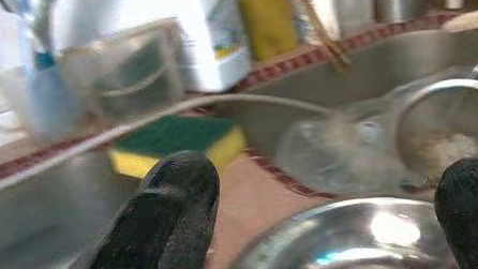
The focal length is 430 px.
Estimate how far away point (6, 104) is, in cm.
48.5
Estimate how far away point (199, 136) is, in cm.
35.9
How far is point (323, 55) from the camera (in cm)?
59.6
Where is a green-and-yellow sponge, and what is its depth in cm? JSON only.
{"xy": [217, 137], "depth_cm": 35.3}
